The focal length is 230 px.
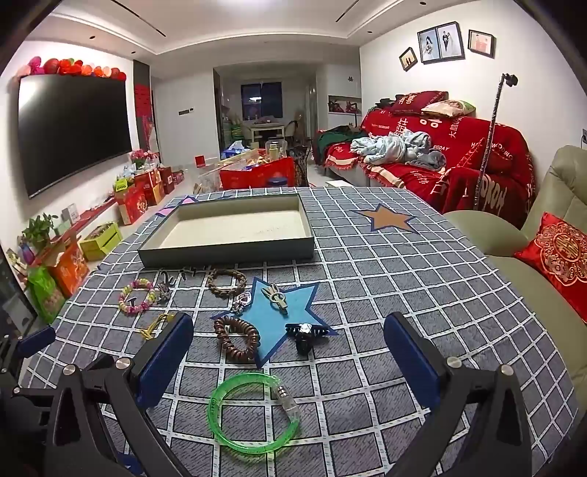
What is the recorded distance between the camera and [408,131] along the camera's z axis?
5.407ft

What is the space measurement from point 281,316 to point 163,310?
0.504ft

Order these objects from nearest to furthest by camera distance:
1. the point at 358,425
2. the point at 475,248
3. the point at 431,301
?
the point at 358,425 < the point at 431,301 < the point at 475,248

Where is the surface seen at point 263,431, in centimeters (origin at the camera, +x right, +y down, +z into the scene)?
(-1.9, 14.4, 13.6)

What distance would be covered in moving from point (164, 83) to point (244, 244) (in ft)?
17.823

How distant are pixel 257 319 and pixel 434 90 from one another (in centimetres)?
262.7

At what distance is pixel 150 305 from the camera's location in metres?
0.259

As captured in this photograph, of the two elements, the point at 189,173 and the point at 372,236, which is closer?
the point at 372,236

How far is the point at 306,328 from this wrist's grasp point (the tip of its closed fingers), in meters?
0.094

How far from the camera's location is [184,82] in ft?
11.413

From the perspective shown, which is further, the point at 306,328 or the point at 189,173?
the point at 189,173

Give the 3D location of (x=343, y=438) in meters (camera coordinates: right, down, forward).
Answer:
(0.044, 0.146, 0.126)

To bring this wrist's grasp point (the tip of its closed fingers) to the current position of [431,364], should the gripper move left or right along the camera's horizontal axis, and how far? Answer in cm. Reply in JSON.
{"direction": "right", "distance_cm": 5.1}

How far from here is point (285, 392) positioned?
0.509 feet

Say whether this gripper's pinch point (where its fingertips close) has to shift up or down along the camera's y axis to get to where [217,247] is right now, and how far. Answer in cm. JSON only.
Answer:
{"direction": "up", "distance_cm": 4.2}

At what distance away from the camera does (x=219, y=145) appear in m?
4.396

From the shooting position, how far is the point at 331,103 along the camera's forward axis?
13.253 feet

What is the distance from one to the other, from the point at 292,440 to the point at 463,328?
225 millimetres

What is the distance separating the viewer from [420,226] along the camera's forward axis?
0.419 m

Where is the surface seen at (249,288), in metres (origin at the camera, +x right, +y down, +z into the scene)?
(-0.049, 0.049, 0.289)

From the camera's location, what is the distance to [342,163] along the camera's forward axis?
2.080 metres

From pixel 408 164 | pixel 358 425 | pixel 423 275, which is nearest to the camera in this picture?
pixel 358 425

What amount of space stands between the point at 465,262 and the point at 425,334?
0.203 metres

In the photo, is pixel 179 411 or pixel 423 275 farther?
pixel 423 275

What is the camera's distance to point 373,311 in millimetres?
243

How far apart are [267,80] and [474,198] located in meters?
5.882

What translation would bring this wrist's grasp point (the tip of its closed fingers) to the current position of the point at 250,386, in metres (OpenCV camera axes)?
(-0.034, 0.084, 0.044)
